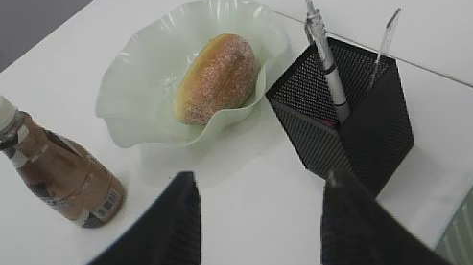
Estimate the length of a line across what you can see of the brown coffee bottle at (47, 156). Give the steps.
Physical size ≈ 5.1 cm
Opposite edges: (26, 185), (62, 137)
Size in the image = √((62 - 26)² + (185 - 137)²) = 60 px
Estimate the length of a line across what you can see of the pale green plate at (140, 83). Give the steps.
Physical size ≈ 20.6 cm
Opposite edges: (107, 126), (274, 23)
Size in the image = √((274 - 107)² + (126 - 23)²) = 196 px
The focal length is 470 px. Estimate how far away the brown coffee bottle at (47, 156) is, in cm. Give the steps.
Distance = focal length × physical size / size in the image = 470 × 5.1 / 60 = 40.0 cm
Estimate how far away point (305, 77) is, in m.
0.38
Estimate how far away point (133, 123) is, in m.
0.51
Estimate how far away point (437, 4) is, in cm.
51.0
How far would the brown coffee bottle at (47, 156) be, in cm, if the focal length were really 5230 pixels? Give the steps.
Distance = focal length × physical size / size in the image = 5230 × 5.1 / 60 = 444.5 cm
